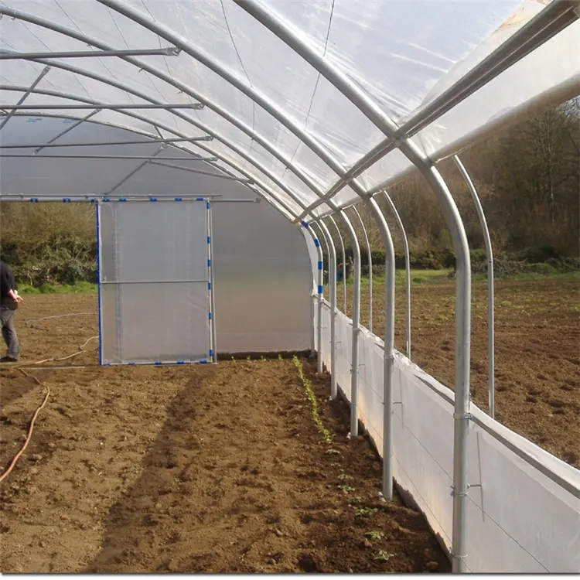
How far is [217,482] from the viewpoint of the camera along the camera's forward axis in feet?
14.5

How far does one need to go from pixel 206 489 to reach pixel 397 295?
52.2 ft

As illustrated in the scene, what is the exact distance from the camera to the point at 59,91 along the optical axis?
20.8 feet

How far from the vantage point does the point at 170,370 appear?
8.37 meters

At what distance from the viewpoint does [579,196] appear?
4.73 meters

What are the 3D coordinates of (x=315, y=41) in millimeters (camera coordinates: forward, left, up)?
(2740, -112, 1072)

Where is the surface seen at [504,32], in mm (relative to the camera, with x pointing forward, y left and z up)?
(1925, -650, 781)

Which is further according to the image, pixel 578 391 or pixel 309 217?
pixel 309 217

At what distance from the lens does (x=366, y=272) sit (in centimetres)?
1380

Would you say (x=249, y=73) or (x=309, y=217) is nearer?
(x=249, y=73)

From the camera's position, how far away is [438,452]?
325cm

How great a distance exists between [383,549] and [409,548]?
5.3 inches

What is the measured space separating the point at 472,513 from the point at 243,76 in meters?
2.84

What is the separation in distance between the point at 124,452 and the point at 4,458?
0.91 meters

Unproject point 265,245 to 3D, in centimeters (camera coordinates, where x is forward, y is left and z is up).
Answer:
(912, 35, 64)

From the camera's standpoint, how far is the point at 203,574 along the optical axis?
9.25ft

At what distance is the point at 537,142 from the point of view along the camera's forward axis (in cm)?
454

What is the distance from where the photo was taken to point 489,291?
102 inches

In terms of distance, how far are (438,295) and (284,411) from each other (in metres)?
12.6

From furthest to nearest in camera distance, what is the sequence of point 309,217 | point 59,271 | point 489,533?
point 59,271, point 309,217, point 489,533

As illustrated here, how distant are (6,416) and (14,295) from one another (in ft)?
8.93

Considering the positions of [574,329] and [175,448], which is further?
[574,329]

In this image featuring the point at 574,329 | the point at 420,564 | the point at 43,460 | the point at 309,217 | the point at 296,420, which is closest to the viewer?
the point at 420,564
